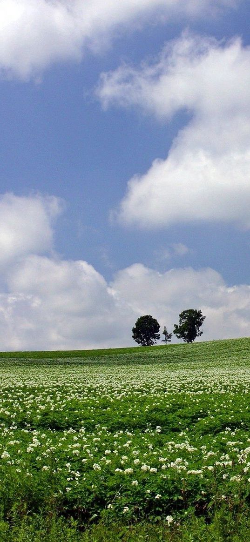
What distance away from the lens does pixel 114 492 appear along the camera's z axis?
816 centimetres

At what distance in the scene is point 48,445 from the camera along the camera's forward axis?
38.2ft

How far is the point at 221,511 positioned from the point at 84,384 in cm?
2068

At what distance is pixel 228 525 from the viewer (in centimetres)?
648

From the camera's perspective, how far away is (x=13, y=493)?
26.5 feet

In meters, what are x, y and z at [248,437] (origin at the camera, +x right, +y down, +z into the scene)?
(3.75, 5.03, 12.84)

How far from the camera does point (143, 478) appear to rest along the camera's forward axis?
8609 millimetres

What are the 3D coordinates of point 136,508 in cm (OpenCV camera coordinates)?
(22, 445, 795)

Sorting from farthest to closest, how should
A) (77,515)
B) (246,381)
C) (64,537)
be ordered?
(246,381) → (77,515) → (64,537)

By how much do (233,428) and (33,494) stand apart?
8.89 meters

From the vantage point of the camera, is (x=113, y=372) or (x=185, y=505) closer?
(x=185, y=505)

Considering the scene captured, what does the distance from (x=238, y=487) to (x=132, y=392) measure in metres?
15.4

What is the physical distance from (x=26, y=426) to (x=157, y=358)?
56105 millimetres

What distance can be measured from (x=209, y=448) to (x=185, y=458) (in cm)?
130

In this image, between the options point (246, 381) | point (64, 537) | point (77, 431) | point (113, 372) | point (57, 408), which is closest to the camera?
point (64, 537)

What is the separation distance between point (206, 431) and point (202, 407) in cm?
341

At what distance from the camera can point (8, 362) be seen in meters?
62.8

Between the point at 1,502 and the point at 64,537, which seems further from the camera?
the point at 1,502

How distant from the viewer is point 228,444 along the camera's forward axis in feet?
37.6

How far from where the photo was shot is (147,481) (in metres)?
8.56

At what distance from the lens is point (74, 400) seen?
1953 cm

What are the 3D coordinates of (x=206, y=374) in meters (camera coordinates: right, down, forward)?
(7.04, 8.92, 36.41)

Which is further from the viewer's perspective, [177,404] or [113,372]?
[113,372]
